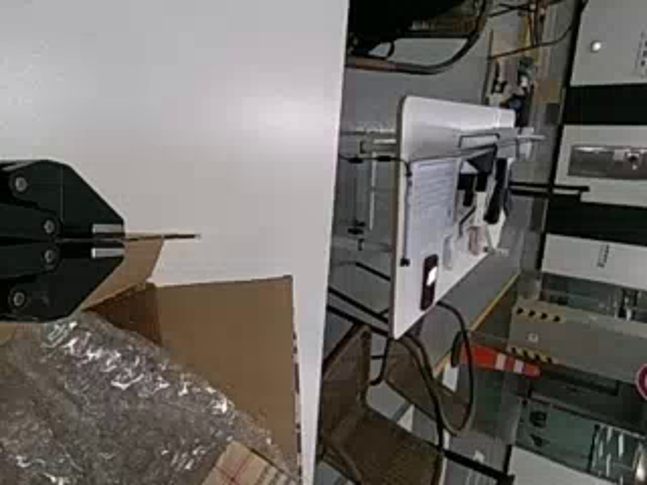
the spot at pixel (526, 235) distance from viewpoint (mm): 8503
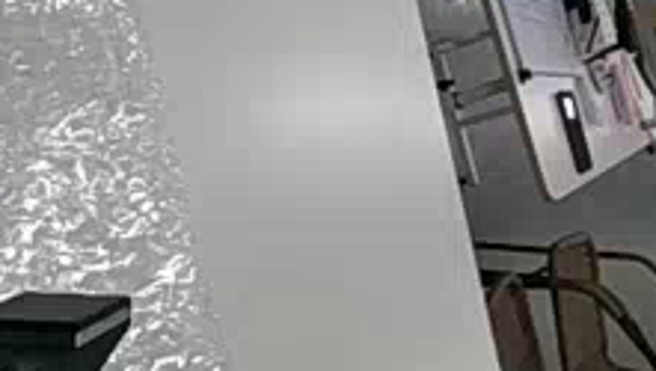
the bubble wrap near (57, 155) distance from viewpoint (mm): 258
